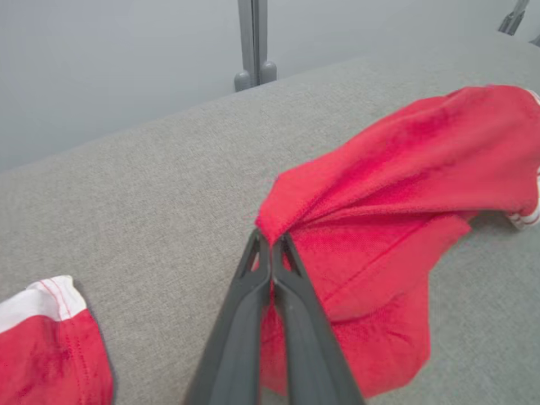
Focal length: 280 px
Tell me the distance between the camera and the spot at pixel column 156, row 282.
about 200 mm

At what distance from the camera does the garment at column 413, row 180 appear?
about 172 mm

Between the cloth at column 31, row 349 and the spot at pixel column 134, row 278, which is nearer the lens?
the cloth at column 31, row 349

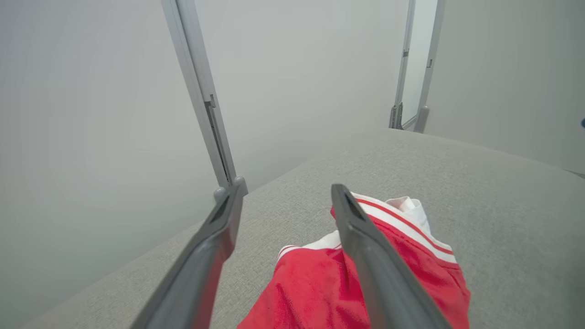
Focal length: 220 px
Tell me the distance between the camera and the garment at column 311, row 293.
about 173 mm

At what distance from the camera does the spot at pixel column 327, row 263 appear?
about 194 mm

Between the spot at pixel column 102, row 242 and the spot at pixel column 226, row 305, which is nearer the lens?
the spot at pixel column 226, row 305

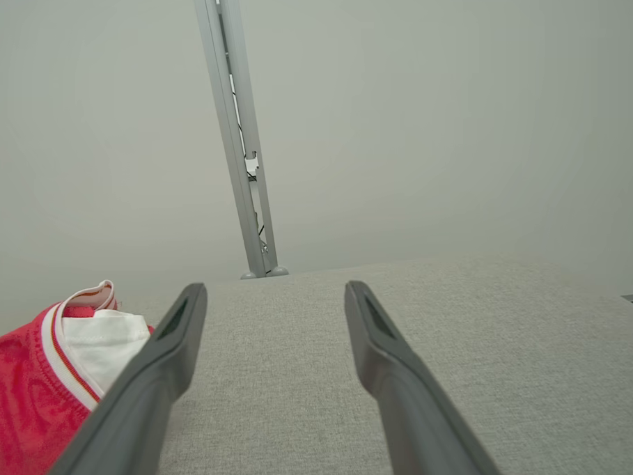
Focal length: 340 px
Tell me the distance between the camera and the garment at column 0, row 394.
about 173 mm

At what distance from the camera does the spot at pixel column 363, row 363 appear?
about 89 mm

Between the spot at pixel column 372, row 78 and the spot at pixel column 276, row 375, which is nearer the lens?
the spot at pixel column 276, row 375

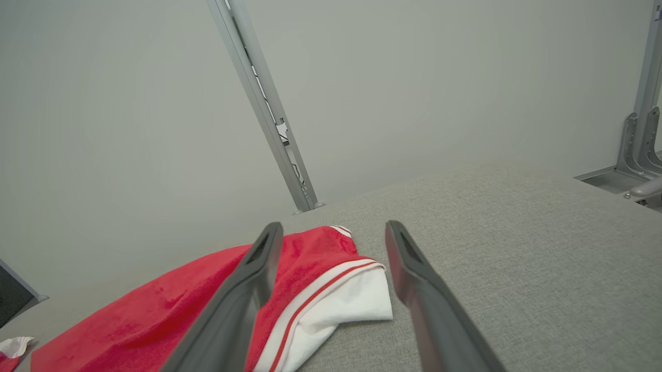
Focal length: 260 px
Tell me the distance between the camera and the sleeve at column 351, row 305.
about 215 mm

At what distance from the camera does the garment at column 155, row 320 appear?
about 226 mm

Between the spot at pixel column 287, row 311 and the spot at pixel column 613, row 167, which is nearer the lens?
the spot at pixel column 287, row 311

